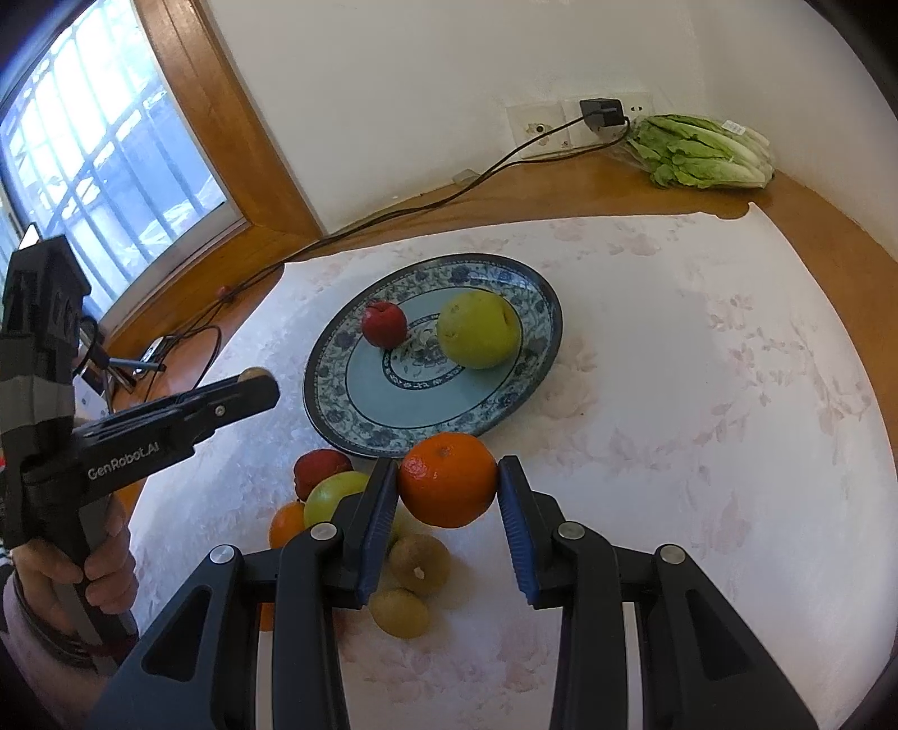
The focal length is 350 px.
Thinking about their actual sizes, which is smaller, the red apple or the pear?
The red apple
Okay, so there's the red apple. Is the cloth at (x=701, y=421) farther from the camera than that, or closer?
Closer
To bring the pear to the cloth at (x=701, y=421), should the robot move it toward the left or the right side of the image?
Right
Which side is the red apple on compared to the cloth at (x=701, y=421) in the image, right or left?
Left
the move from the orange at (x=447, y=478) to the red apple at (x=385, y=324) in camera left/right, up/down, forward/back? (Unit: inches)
Left by 1.6in, up by 2.6in, forward by 4.6in
